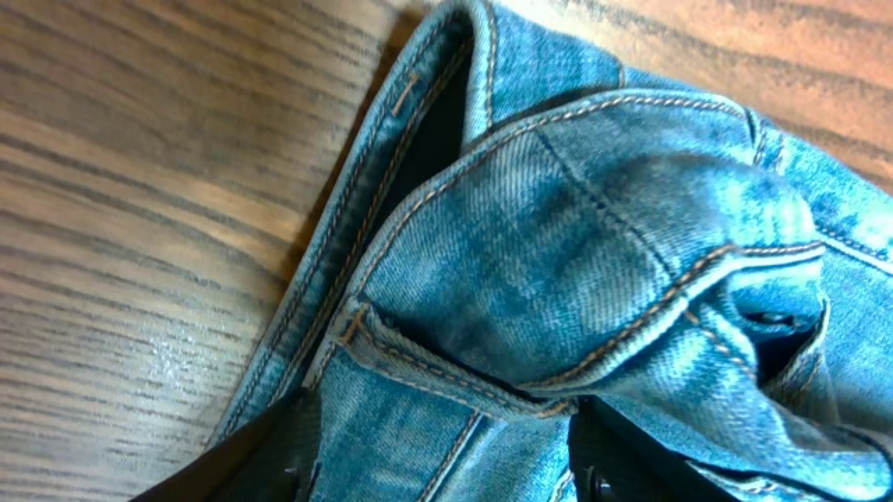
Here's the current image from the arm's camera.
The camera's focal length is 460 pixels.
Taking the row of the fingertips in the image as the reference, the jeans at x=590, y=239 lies above it.
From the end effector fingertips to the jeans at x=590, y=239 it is 5 centimetres.
